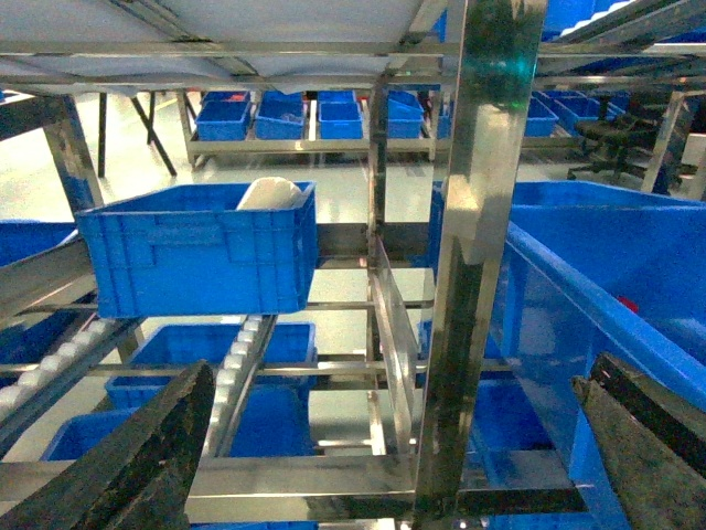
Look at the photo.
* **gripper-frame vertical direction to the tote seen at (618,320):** down
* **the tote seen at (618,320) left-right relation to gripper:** right
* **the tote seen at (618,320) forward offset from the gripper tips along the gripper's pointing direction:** 15.2 centimetres
